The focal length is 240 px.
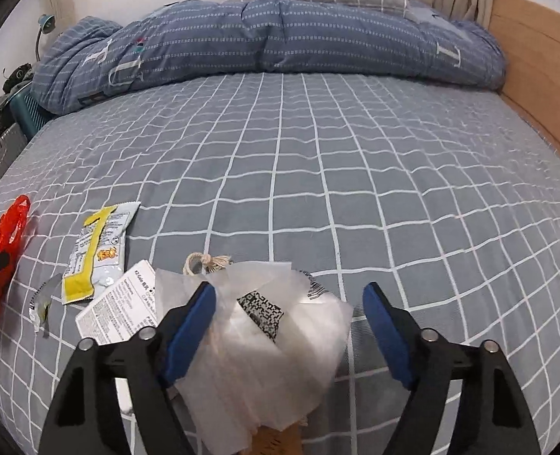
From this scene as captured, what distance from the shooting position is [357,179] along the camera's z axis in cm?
22.3

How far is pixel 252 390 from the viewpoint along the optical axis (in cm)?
8.3

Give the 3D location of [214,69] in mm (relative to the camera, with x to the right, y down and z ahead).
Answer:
(-176, -414, 501)

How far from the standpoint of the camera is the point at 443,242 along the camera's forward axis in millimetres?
172

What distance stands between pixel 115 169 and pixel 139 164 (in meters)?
0.04

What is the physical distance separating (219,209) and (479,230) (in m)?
0.26

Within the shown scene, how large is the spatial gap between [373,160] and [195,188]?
0.642 ft

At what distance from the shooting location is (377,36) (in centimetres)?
41.6

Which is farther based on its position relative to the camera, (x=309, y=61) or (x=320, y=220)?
(x=309, y=61)

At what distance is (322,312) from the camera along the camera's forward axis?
0.10 meters

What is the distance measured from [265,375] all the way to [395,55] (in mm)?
716

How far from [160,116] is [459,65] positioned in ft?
2.84

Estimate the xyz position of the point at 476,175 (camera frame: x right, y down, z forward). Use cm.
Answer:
(25.8, -6.9, 22.5)

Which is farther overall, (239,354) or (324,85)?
(324,85)

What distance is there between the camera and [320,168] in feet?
0.78

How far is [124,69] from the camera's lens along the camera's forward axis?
462 mm

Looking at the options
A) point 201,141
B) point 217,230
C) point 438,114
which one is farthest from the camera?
point 438,114

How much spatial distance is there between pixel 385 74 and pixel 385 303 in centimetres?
69.0

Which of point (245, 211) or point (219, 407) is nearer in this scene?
point (219, 407)

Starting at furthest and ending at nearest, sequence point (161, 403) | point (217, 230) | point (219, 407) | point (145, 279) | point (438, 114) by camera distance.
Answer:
1. point (438, 114)
2. point (217, 230)
3. point (145, 279)
4. point (219, 407)
5. point (161, 403)

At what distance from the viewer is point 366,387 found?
11.1 centimetres

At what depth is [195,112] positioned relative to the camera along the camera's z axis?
14.57 inches

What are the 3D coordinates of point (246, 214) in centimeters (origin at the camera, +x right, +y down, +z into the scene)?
(-2.8, -1.1, 19.7)
